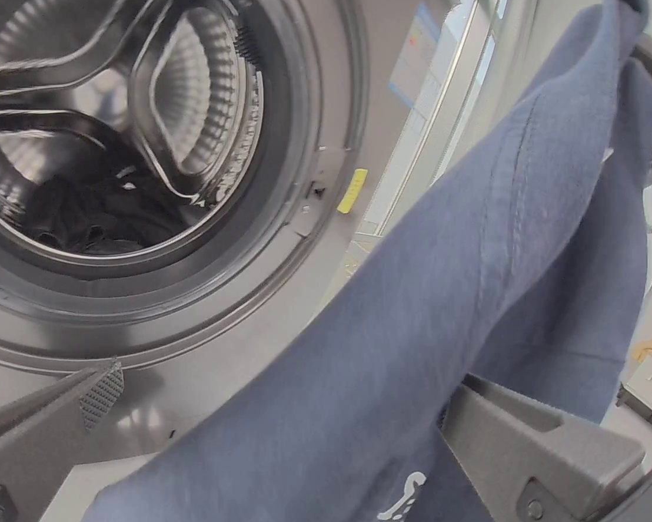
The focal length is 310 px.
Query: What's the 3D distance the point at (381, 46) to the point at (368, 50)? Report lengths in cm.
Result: Straight line: 2 cm.
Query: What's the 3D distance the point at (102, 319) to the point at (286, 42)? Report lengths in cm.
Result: Straight line: 28 cm.
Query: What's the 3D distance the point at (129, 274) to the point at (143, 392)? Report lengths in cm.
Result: Straight line: 14 cm.
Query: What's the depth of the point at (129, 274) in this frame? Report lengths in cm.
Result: Depth: 27 cm.
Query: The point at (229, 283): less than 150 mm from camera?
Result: nope
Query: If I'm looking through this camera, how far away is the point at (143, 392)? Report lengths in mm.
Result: I'd estimate 299 mm.
